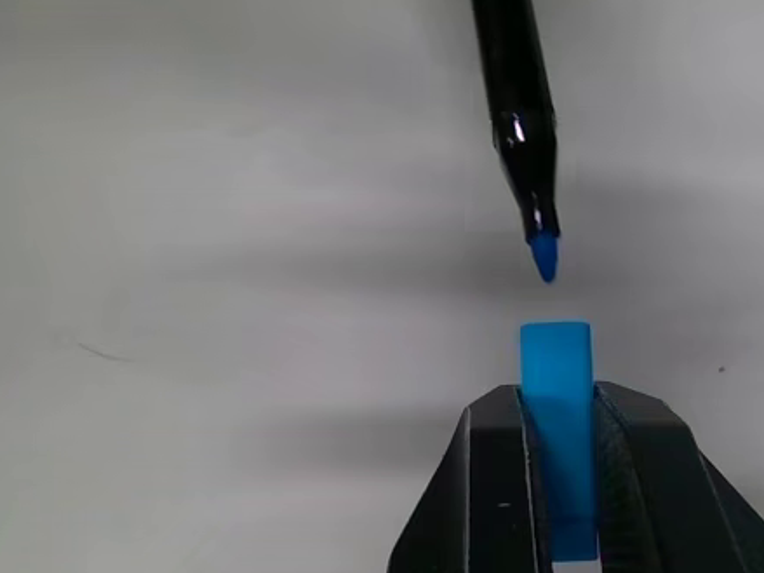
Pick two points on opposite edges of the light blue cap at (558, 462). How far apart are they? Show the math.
Actual size ≈ 3.2 cm
Edge pixels: (556, 323), (561, 561)
Size in the image = sqrt((561 - 556)^2 + (561 - 323)^2) = 238 px
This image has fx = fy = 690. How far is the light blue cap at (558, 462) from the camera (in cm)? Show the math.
Depth = focal length * actual size / size in the image = 690 * 3.2 / 238 = 9.3 cm
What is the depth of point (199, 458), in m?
0.159
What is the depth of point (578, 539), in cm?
9.0
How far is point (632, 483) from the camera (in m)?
0.072
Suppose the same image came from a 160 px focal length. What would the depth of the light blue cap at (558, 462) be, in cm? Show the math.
Depth = focal length * actual size / size in the image = 160 * 3.2 / 238 = 2.2 cm
